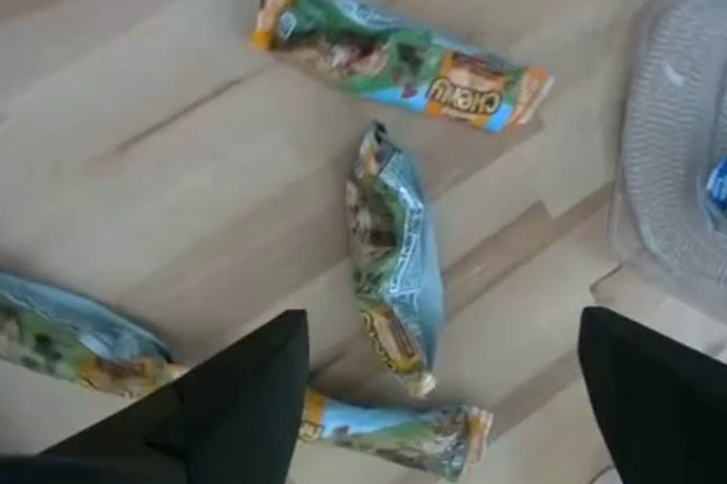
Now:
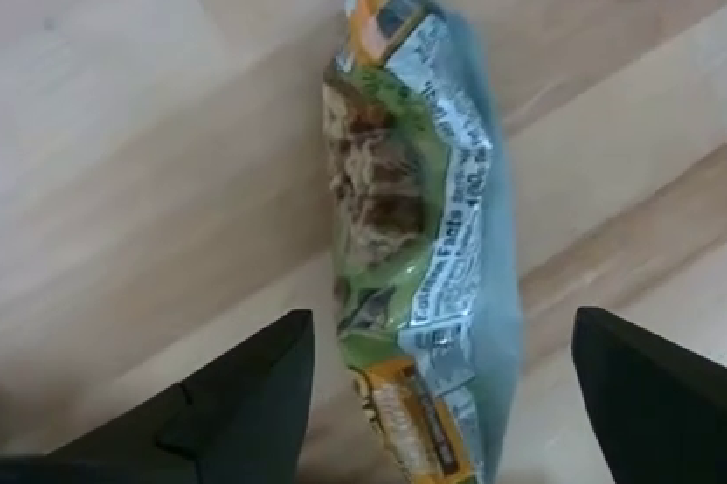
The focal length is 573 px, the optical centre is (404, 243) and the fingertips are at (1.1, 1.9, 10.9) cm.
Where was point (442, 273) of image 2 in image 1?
[403, 266]
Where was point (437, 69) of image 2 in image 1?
[400, 176]
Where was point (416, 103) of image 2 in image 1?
[391, 190]
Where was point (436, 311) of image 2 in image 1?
[401, 285]
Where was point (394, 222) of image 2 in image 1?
[380, 242]
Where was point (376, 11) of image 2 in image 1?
[374, 153]
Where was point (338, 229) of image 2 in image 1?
[353, 247]
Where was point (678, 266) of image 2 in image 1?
[522, 262]
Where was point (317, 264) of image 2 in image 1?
[343, 265]
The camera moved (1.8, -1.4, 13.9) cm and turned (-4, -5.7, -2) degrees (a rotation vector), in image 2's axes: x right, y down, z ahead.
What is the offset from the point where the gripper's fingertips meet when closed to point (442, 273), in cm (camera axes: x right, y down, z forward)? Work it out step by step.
Same point in image 1: (403, 266)
Lens distortion: small
Corrected for the turn = (403, 266) rotated by (4, 5.7, 2) degrees = (460, 227)
Parallax in y = 227 - 273 = -46 px
Pixels from centre = 227 - 243 = -16 px
Depth = (focal length * move down - pixels from centre * move ahead) / parallax = (573 * (-1.4) - (-16) * 13.9) / (-46) = (-802.2 - (-222.4)) / (-46) = -579.8 / (-46) = 12.6 cm
Right of the camera = (x - centre x) * depth / focal length = (442 - 404) * 12.6 / 573 = 0.8 cm
Down from the camera = (y - centre y) * depth / focal length = (273 - 243) * 12.6 / 573 = 0.7 cm
Offset = (right, down, depth) - fingertips = (0.8, 0.7, 12.6) - (1.1, 1.9, 10.9) = (-0.3, -1.2, 1.7) cm
Between the fingers? no
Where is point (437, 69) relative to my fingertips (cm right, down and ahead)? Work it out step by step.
Same point in image 1: (400, 176)
Lens distortion: small
Corrected for the turn = (400, 176) rotated by (4, 5.7, 2) degrees = (461, 136)
Parallax in y = 136 - 69 = 67 px
Pixels from centre = 136 - 243 = -107 px
Depth = (focal length * move down - pixels from centre * move ahead) / parallax = (573 * (-1.4) - (-107) * 13.9) / 67 = (-802.2 - (-1487.3)) / 67 = 685.1 / 67 = 10.2 cm
Right of the camera = (x - centre x) * depth / focal length = (437 - 404) * 10.2 / 573 = 0.6 cm
Down from the camera = (y - centre y) * depth / focal length = (69 - 243) * 10.2 / 573 = -3.1 cm
Offset = (right, down, depth) - fingertips = (0.6, -3.1, 10.2) - (1.1, 1.9, 10.9) = (-0.5, -5.0, -0.7) cm
Between the fingers? no
